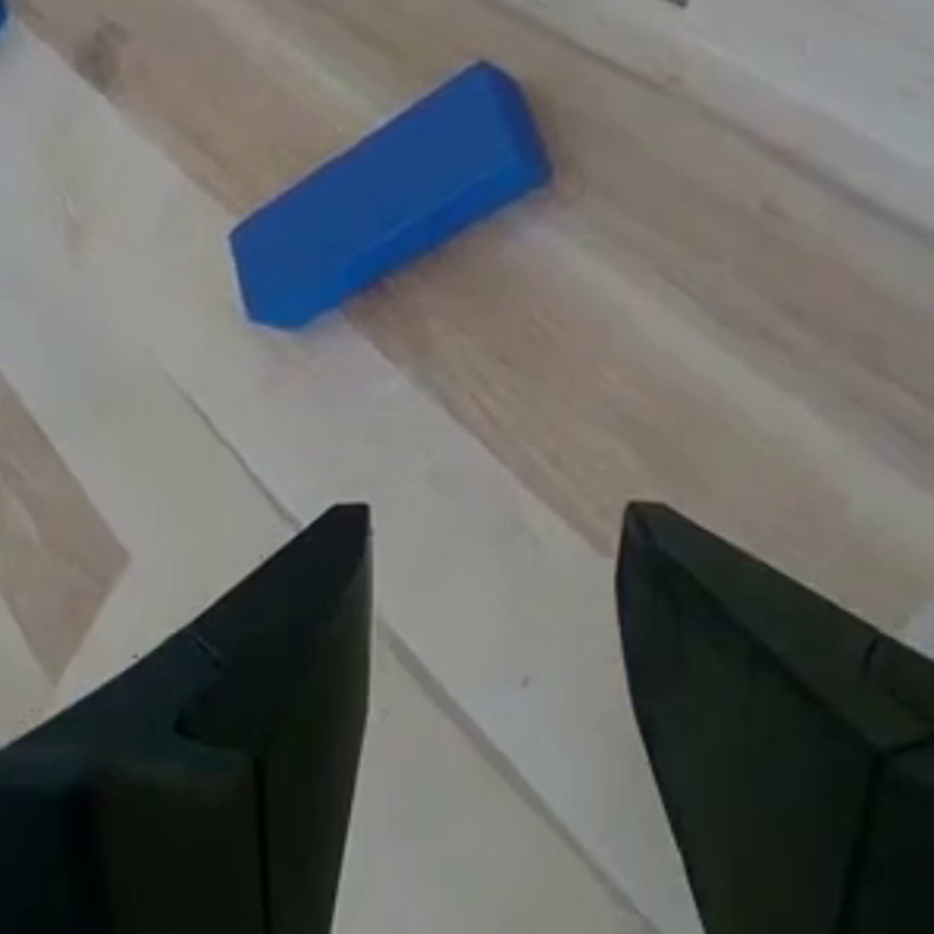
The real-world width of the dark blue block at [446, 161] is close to 2.7 cm.
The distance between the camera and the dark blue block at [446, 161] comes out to 20.9 cm.
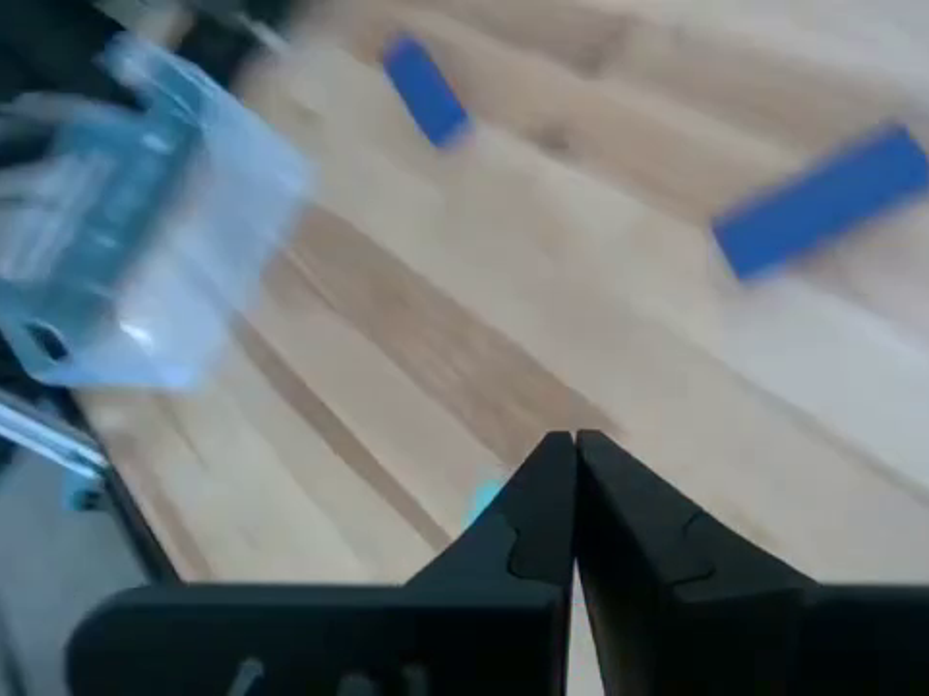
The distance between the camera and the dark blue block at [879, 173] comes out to 22.7 cm.
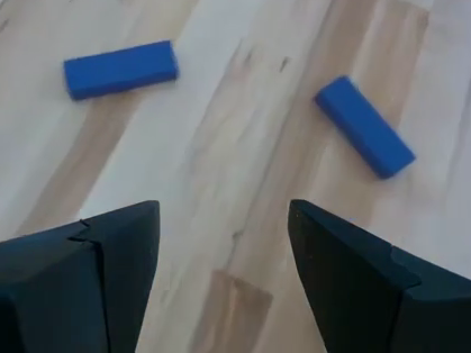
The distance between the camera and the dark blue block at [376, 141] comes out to 24.6 cm.
